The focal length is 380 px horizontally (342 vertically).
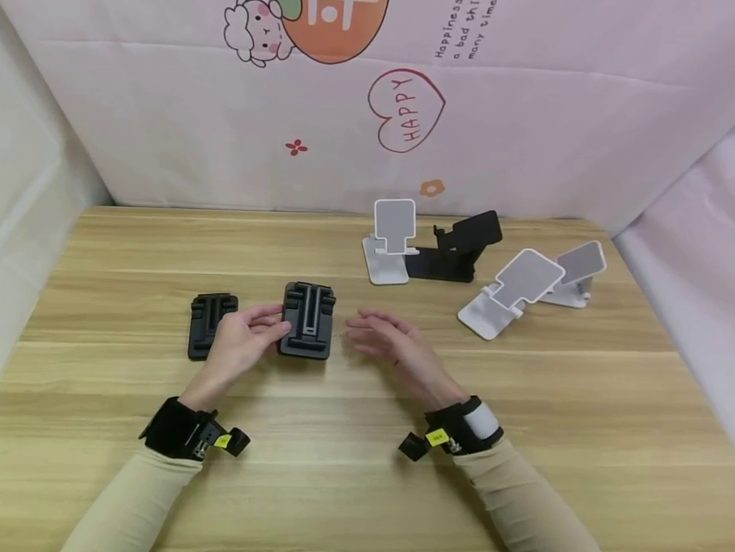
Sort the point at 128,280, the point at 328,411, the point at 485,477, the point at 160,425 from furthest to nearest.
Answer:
the point at 128,280
the point at 328,411
the point at 485,477
the point at 160,425

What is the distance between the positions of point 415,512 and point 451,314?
314 millimetres

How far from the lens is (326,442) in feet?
1.580

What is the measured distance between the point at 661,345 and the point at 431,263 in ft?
1.228

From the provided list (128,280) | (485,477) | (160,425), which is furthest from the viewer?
(128,280)

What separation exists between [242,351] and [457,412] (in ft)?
0.829

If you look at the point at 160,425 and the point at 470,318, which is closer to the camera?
the point at 160,425

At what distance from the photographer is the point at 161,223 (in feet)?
2.175

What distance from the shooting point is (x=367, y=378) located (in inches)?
21.68

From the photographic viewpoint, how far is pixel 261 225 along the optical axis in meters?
0.694

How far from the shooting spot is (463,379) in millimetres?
575

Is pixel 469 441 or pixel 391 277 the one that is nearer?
pixel 469 441

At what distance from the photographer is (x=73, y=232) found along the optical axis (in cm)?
61.9

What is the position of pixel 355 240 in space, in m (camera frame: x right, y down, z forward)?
(-0.023, -0.072, 0.701)

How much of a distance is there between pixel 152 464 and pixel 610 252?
0.848m

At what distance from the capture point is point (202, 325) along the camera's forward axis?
0.534m

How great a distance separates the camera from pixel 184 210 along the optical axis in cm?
69.9

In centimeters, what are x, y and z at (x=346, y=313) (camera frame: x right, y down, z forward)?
(-3.5, 6.7, 60.3)

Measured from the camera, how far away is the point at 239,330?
1.411 ft

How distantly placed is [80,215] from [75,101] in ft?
0.774

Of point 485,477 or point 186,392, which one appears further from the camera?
point 485,477

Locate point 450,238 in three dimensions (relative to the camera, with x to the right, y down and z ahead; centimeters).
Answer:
(13.3, -6.8, 65.0)

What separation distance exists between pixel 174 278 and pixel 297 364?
0.255 meters
